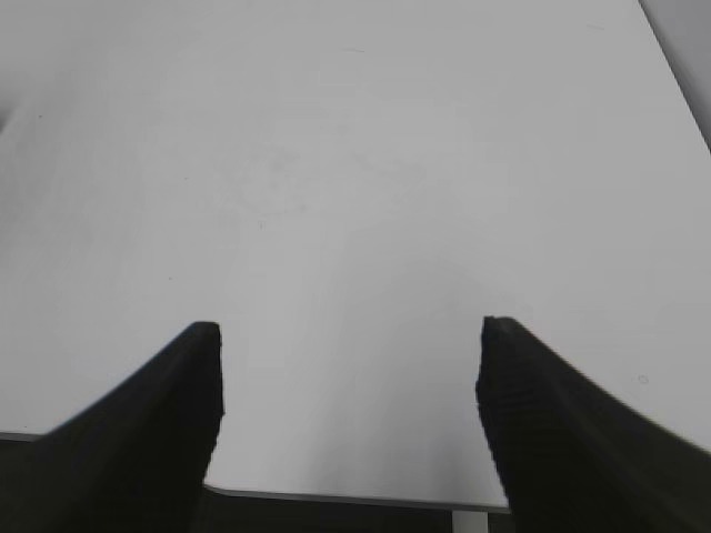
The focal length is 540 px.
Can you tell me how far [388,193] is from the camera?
1.517ft

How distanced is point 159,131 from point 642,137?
0.446 metres

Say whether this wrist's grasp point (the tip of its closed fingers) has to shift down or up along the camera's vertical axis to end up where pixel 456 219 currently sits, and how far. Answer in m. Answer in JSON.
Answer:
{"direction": "up", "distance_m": 0.047}

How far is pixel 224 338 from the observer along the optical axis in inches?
14.93

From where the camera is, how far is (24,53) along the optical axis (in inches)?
22.31

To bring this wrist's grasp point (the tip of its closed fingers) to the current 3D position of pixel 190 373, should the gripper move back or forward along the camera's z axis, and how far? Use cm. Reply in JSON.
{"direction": "back", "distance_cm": 2.2}

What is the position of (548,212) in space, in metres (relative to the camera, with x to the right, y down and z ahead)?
(0.157, -0.028, 0.453)

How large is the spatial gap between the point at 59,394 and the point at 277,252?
0.565 ft

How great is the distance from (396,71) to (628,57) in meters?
0.250

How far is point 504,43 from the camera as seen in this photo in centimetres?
59.4

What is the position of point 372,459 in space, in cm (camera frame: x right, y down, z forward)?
(0.9, 13.0, 33.3)

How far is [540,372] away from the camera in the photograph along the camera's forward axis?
3.64 inches

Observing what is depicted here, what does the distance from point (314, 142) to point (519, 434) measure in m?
0.425

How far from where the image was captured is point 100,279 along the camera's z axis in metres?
0.406

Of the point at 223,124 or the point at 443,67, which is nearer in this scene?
the point at 223,124

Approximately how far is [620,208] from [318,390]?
0.959 ft

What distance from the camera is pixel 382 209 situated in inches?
17.80

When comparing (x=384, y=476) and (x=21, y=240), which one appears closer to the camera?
(x=384, y=476)

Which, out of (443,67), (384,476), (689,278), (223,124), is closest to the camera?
(384,476)

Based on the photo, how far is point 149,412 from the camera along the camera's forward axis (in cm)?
8.3

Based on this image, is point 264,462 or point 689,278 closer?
point 264,462

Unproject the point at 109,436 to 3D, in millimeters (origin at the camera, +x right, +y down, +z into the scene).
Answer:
(-35, 27, 76)

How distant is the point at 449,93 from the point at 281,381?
13.13 inches

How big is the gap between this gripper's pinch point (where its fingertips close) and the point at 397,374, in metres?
0.253

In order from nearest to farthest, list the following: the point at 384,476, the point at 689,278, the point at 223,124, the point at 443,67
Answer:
1. the point at 384,476
2. the point at 689,278
3. the point at 223,124
4. the point at 443,67

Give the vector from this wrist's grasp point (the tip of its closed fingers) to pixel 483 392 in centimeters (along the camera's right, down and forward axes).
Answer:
(2.8, 0.6, -0.3)

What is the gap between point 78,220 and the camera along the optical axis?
43.9 centimetres
